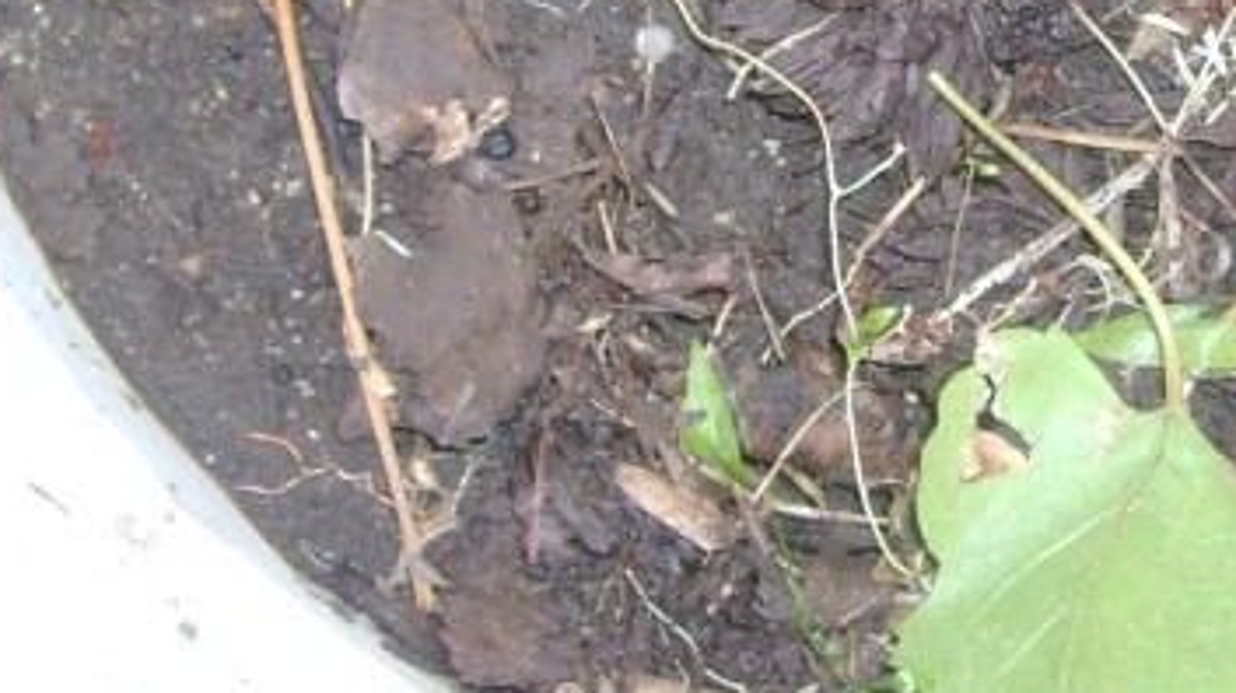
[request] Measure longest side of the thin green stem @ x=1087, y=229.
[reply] About 5 centimetres, I think.
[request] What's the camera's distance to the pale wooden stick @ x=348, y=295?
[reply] It's 36 centimetres away.
